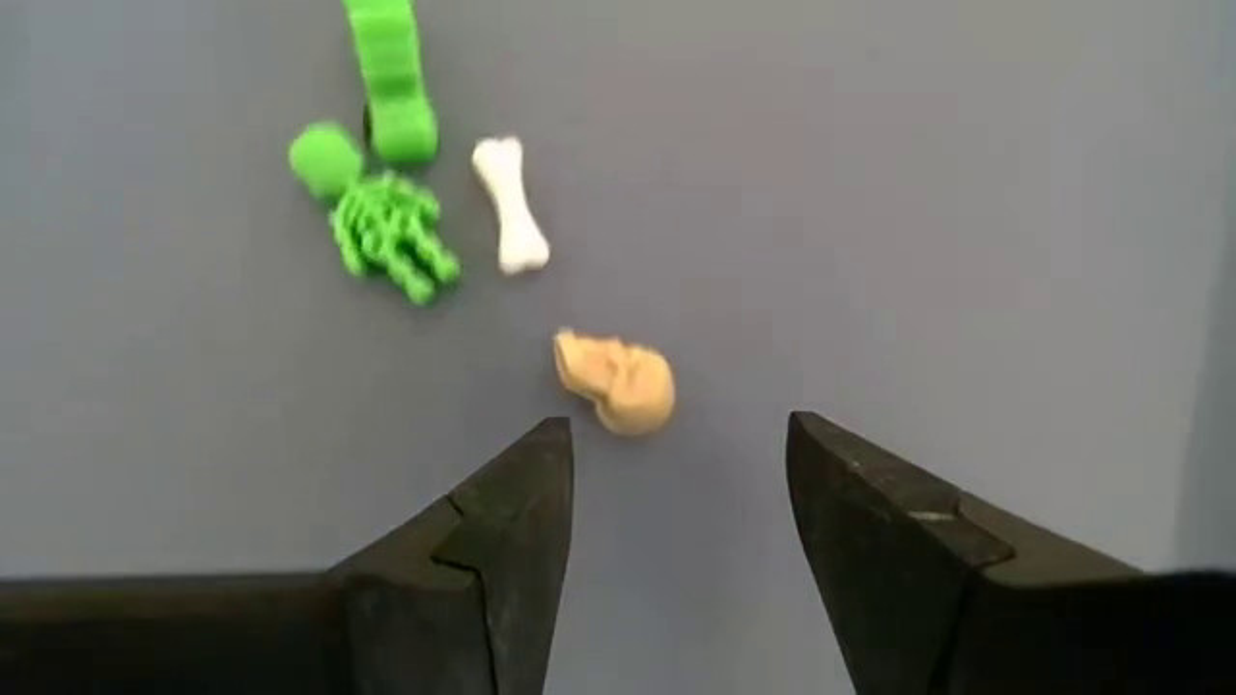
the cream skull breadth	22 mm
